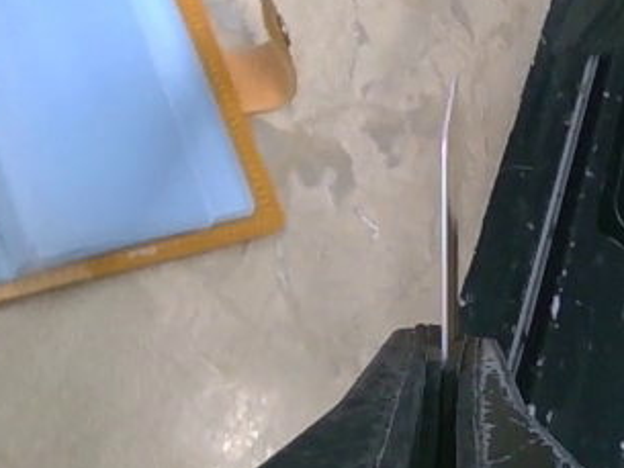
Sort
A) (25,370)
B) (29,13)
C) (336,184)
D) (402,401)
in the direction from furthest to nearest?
(336,184) → (29,13) → (25,370) → (402,401)

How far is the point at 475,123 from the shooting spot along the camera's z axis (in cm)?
33.5

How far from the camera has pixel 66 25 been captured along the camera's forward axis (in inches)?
10.06

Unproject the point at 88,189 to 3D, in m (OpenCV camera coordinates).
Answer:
(-0.056, -0.012, 0.243)

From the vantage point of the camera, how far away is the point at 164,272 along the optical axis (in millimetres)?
255

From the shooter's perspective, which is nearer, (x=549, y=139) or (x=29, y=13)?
(x=29, y=13)

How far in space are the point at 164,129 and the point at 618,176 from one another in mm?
189

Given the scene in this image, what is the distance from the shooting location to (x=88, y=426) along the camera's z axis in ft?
0.761

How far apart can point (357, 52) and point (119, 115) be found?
9.8 cm

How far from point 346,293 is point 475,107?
4.03 inches

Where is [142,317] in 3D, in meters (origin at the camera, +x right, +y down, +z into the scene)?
(-0.043, 0.022, 0.248)

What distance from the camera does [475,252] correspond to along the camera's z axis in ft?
1.025

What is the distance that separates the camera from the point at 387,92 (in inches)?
12.52

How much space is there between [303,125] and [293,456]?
210 millimetres

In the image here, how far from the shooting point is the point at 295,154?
0.289 metres

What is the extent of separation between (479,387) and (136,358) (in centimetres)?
14.9

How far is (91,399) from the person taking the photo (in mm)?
234

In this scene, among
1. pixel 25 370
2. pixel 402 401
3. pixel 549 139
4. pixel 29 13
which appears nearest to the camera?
pixel 402 401

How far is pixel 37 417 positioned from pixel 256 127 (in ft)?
0.352

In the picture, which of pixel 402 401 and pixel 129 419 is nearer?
pixel 402 401

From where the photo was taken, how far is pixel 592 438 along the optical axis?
0.303 meters

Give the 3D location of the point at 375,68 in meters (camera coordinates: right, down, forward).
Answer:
(0.023, -0.060, 0.319)

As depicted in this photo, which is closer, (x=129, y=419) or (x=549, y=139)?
(x=129, y=419)
